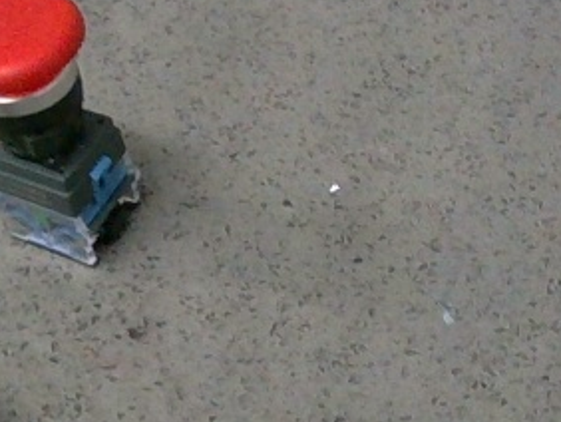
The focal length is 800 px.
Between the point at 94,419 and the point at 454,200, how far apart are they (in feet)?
0.431

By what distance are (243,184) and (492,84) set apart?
0.328 ft

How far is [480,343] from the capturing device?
0.738ft

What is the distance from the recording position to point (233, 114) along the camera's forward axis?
11.27 inches

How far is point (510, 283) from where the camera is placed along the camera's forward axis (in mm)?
238

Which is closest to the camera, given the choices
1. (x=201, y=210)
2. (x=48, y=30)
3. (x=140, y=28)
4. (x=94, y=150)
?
(x=48, y=30)

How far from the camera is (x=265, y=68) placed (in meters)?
0.301

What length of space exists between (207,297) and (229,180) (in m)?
0.047

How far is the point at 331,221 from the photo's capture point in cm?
25.4

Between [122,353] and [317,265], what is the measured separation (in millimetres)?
64

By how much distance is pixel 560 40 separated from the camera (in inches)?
12.15

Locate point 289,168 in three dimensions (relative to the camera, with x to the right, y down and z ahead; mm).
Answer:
(3, -14, 269)

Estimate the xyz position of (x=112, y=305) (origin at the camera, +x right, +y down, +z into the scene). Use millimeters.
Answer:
(-51, 28, 235)

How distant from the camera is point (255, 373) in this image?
22.0cm

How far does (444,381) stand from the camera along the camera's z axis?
0.218 meters

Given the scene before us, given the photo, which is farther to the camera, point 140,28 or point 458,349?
point 140,28

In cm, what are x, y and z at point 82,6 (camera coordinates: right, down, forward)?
(-8.1, -8.3, 32.9)

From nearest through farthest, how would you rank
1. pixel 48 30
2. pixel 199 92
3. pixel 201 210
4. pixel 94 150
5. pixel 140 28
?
pixel 48 30
pixel 94 150
pixel 201 210
pixel 199 92
pixel 140 28

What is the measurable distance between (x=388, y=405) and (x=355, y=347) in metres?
0.020

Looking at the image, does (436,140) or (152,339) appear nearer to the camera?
(152,339)

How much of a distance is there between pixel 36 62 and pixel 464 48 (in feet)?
0.571

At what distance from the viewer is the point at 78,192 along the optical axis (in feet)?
0.723
